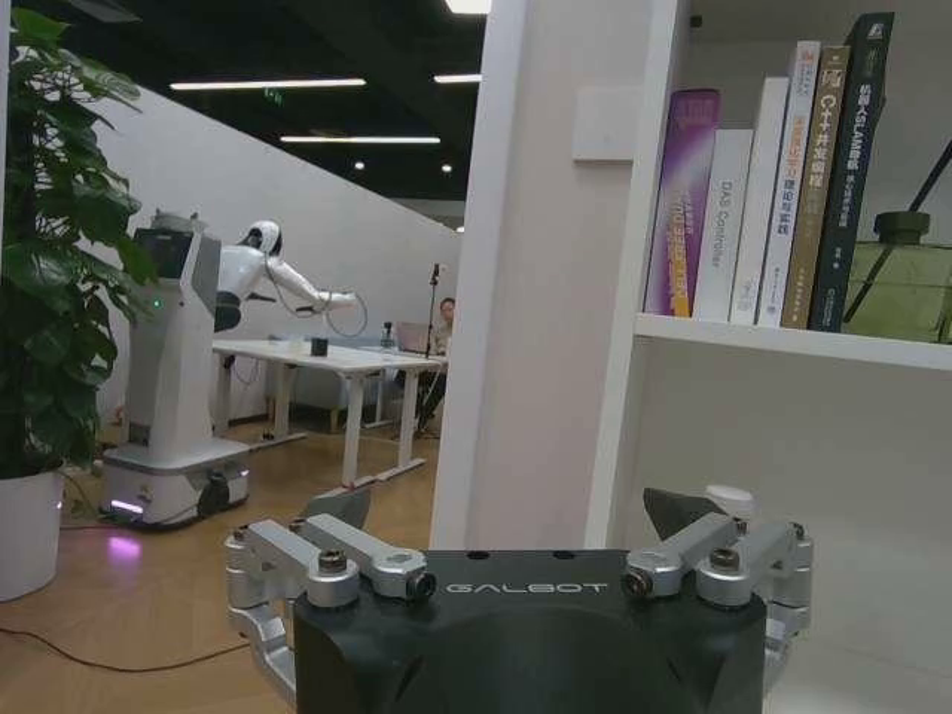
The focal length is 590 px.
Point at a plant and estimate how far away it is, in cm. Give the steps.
Location: (67, 201)
Opposite edges: (68, 460), (85, 60)
Apparent size = sqrt((85 - 68)**2 + (460 - 60)**2) = 400 px
Real size ~ 129.7 cm
Distance = focal length * real size / apparent size = 590 * 129.7 / 400 = 191.3 cm
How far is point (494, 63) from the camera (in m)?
0.77
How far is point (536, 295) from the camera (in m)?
0.77
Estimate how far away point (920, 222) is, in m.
0.51
